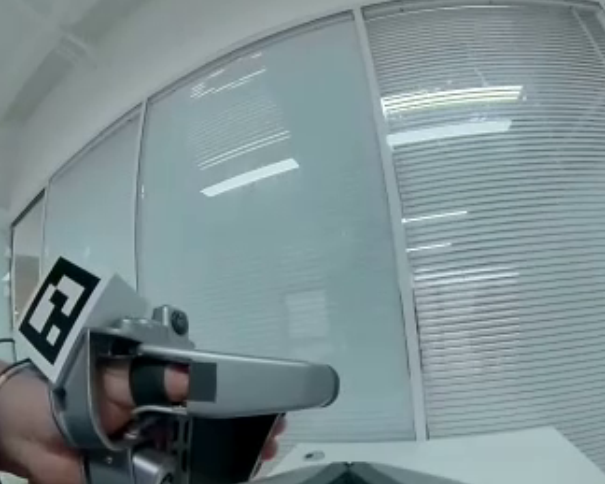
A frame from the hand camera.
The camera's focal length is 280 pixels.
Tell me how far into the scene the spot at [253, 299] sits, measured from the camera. The spot at [253, 299] sits about 94.4 cm away.
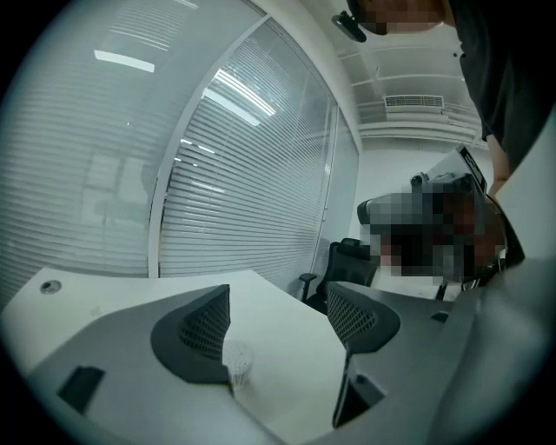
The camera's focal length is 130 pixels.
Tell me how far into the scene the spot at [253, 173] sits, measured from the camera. The spot at [253, 173] sits about 56.3 cm away.
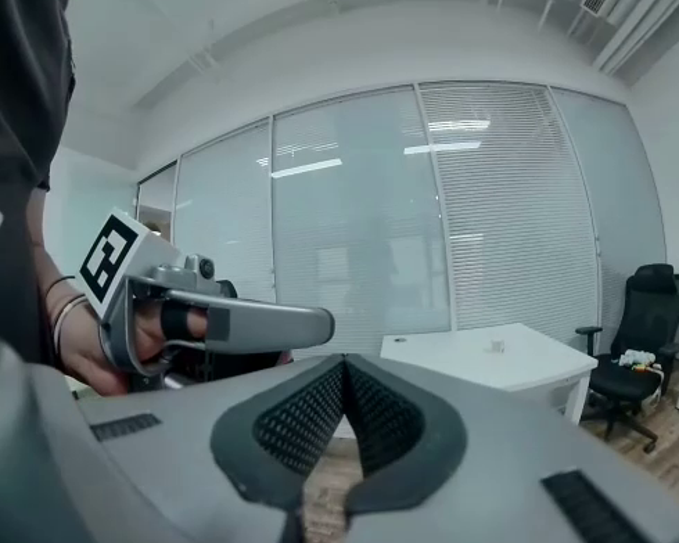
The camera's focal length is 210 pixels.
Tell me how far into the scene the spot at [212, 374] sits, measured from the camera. The spot at [212, 374] sits about 14.2 cm away.
